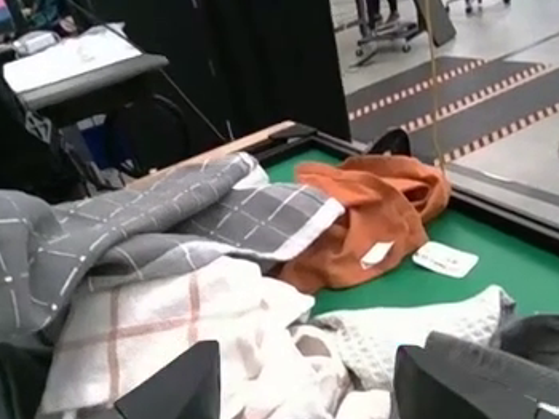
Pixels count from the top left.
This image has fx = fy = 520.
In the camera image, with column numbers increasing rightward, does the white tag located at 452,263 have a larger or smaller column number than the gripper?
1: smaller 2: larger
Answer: 2
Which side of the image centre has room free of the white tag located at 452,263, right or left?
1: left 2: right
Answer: 1
